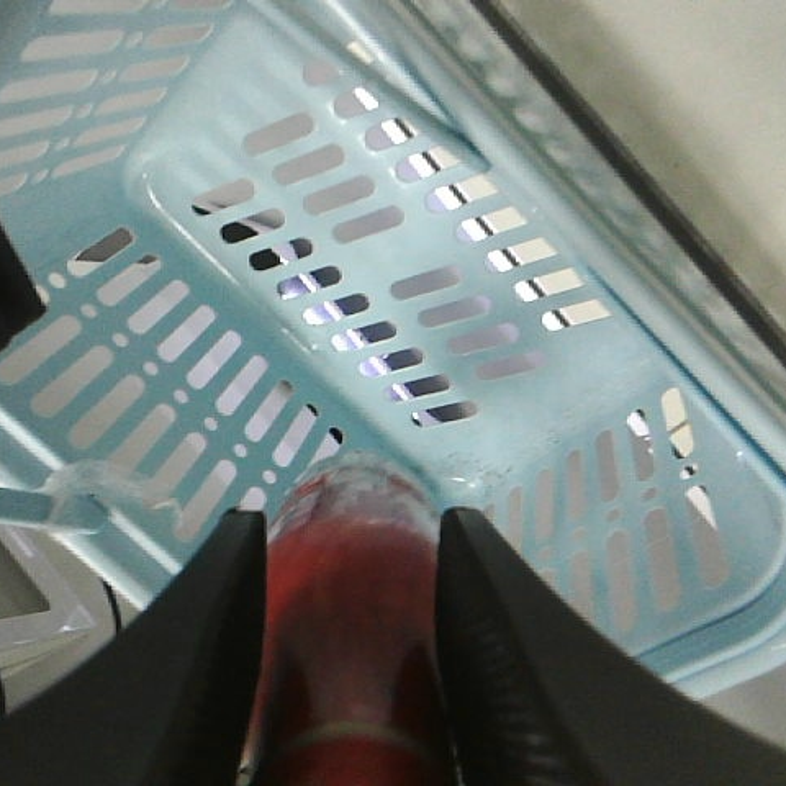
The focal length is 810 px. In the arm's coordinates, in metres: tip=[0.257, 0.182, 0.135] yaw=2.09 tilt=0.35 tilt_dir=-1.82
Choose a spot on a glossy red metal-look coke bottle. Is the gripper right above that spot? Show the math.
Glossy red metal-look coke bottle: at (349, 704)
Spot straight below the gripper: (350, 569)
Offset right in the picture ≈ 0.006 m
Offset up in the picture ≈ -0.007 m
Picture right, in the arm's axes = (cos(yaw), sin(yaw)) = (cos(2.09), sin(2.09)) = (-0.496, 0.868)
Picture up, in the arm's axes = (-sin(yaw), cos(yaw)) = (-0.868, -0.496)
Move = offset right × picture right + offset up × picture up = 0.006 × (-0.496, 0.868) + (-0.007) × (-0.868, -0.496) = (0.003, 0.009) m
Goal = tip + move = (0.257, 0.182) + (0.003, 0.009) = (0.260, 0.191) m
Distance to move = √(0.003² + 0.009²) = 0.009 m
Lined up (within 0.02 m)? 0.009 < 0.02, so yes
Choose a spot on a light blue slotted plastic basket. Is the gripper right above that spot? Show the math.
Light blue slotted plastic basket: at (303, 252)
Spot straight below the gripper: (350, 569)
Offset right in the picture ≈ -0.082 m
Offset up in the picture ≈ 0.049 m
Picture right, in the arm's axes = (cos(yaw), sin(yaw)) = (cos(2.09), sin(2.09)) = (-0.496, 0.868)
Picture up, in the arm's axes = (-sin(yaw), cos(yaw)) = (-0.868, -0.496)
Move = offset right × picture right + offset up × picture up = -0.082 × (-0.496, 0.868) + 0.049 × (-0.868, -0.496) = (-0.002, -0.095) m
Goal = tip + move = (0.257, 0.182) + (-0.002, -0.095) = (0.255, 0.087) m
Distance to move = √((-0.002)² + (-0.095)²) = 0.095 m
Lined up (within 0.02 m)? 0.095 ≥ 0.02, so no
